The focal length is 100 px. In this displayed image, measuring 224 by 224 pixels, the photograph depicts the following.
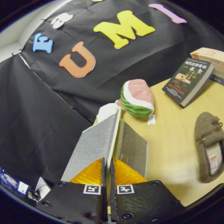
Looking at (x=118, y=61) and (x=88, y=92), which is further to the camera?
(x=88, y=92)

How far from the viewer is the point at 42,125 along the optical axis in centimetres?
79.5

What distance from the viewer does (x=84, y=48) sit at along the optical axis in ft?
2.031

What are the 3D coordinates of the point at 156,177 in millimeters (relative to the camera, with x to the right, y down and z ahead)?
(136, 230, 219)

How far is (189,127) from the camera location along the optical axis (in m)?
0.267

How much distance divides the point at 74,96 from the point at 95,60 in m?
0.456

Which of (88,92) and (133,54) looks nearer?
(133,54)

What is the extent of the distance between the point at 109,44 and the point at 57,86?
0.686m

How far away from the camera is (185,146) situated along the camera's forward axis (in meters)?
0.233

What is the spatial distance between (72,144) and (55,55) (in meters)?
1.066

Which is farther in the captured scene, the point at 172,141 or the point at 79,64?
the point at 79,64

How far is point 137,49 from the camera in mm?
545

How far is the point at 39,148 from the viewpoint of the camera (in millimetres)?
710

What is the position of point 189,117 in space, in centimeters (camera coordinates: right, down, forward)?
(29.5, 2.5, 29.5)

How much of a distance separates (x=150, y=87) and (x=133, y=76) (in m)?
0.165

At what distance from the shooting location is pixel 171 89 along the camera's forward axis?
410 mm

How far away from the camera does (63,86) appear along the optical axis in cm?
89.5
